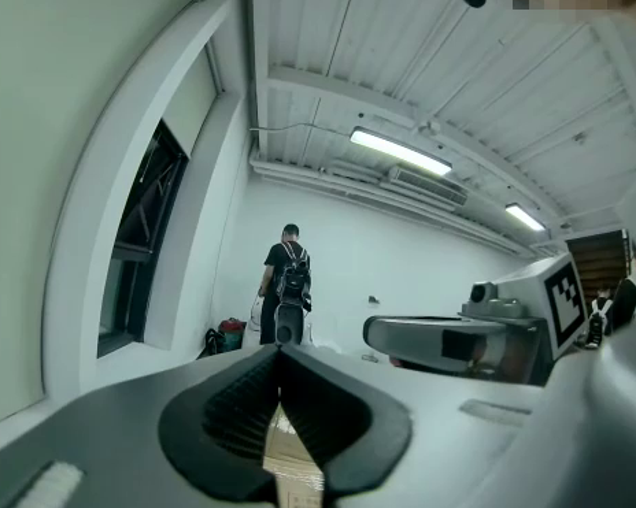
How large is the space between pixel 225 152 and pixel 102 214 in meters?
1.295

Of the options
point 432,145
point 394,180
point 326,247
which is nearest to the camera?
point 432,145

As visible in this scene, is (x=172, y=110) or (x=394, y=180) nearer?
(x=172, y=110)

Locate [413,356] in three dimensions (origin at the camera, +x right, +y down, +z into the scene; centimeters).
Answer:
(7.0, 7.4, 13.9)

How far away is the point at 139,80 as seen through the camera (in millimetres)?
475

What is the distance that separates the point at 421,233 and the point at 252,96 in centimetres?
334.1

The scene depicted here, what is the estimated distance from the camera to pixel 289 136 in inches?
97.39

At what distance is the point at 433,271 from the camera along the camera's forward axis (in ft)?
11.709

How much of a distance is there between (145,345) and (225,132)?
175.2 cm

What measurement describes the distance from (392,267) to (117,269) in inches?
137.94

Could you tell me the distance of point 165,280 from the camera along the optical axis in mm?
1192

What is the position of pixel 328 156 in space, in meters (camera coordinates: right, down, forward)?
(0.176, -1.402, 2.841)

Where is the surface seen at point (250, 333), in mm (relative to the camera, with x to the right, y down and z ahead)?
(-792, 966, 2307)

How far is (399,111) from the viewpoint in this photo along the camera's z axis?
5.394 feet

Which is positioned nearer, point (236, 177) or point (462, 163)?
point (236, 177)

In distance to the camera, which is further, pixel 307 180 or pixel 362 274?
pixel 362 274

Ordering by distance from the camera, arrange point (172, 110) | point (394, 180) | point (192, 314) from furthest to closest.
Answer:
point (394, 180) > point (192, 314) > point (172, 110)

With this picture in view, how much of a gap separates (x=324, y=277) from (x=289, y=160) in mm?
1882

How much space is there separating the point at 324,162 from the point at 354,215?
955 mm

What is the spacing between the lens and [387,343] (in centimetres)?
14.8

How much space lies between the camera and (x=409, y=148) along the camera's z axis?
1.940 meters

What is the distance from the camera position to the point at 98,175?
0.429 meters

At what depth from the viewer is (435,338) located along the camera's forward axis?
0.440 feet
